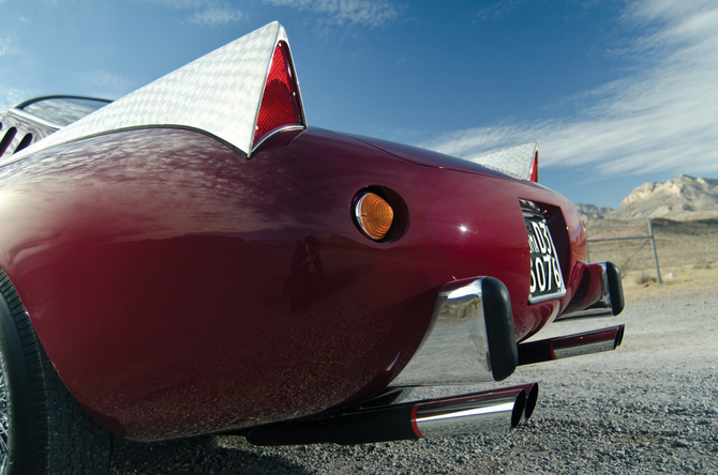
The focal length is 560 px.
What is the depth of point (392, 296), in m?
0.94
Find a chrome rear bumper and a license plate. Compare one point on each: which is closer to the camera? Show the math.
Chrome rear bumper: at (465, 337), depth: about 92.9 cm
License plate: at (543, 262), depth: about 133.1 cm
Comparison: 92.9 < 133.1
Closer to the camera: chrome rear bumper
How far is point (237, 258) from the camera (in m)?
0.86
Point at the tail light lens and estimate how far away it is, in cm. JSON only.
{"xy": [279, 96], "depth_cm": 100.1}
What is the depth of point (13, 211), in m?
0.95
